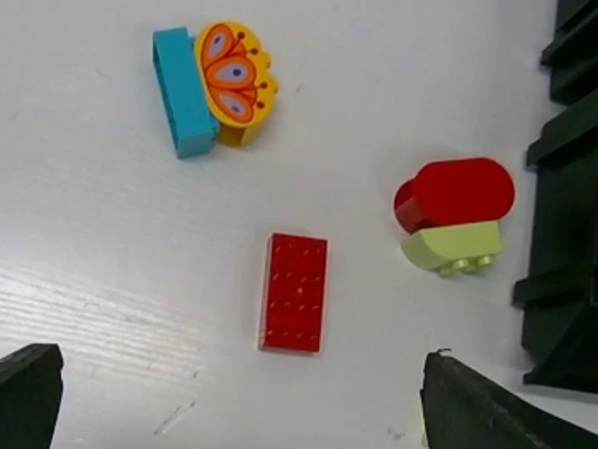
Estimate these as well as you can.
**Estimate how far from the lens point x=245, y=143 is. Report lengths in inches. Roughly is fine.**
16

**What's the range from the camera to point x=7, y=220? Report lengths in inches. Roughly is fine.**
14

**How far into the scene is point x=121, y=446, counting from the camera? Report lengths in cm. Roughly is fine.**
34

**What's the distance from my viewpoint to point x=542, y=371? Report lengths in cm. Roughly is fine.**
36

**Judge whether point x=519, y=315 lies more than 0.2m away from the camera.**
yes

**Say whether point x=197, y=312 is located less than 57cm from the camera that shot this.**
yes

